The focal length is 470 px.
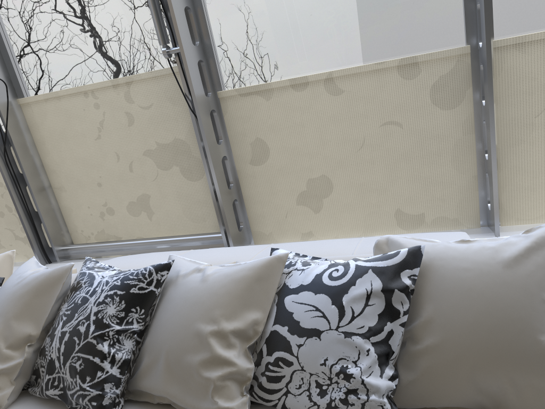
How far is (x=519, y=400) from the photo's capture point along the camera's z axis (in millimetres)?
1254

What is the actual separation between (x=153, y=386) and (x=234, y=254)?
30.4 inches

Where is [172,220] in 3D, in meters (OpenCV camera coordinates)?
(-0.70, 0.11, 3.32)

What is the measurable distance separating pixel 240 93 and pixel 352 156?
0.77 metres

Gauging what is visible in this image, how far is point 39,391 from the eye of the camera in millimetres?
1676

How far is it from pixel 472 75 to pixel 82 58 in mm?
2407

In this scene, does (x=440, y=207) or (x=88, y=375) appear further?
(x=440, y=207)

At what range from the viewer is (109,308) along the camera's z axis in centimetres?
162

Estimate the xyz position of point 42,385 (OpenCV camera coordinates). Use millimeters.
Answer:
(-810, 638, 1661)

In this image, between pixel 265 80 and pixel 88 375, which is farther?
pixel 265 80

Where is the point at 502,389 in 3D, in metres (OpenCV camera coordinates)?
(0.62, 0.50, 1.27)

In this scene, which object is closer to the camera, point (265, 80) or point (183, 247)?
point (265, 80)

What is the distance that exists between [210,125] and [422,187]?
131 centimetres

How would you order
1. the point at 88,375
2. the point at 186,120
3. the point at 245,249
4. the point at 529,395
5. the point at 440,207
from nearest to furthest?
the point at 529,395 → the point at 88,375 → the point at 245,249 → the point at 440,207 → the point at 186,120

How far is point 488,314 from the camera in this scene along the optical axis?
129cm

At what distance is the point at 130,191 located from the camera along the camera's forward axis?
10.9ft

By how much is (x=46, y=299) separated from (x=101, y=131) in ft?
5.50

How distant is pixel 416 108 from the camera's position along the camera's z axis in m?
2.62

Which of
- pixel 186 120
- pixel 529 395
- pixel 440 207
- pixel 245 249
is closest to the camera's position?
pixel 529 395

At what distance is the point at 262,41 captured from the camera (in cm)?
276

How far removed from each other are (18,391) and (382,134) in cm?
215

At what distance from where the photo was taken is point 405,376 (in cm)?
136

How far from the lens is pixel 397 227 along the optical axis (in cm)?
292
